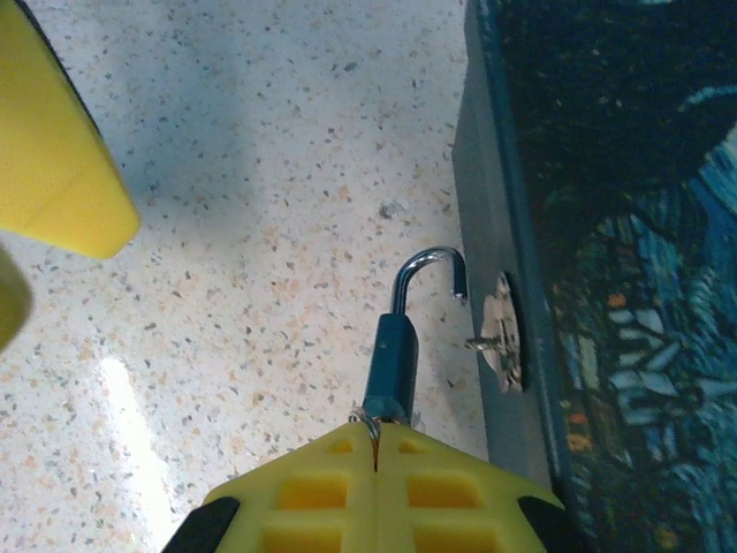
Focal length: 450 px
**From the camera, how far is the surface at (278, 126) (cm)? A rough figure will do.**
17 cm

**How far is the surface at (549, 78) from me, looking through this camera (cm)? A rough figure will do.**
9 cm

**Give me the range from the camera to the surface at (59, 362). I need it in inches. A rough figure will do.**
6 in

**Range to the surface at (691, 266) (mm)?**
75 mm

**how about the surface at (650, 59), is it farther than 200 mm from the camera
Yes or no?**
no

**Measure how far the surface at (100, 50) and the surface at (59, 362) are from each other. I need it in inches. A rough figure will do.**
5 in

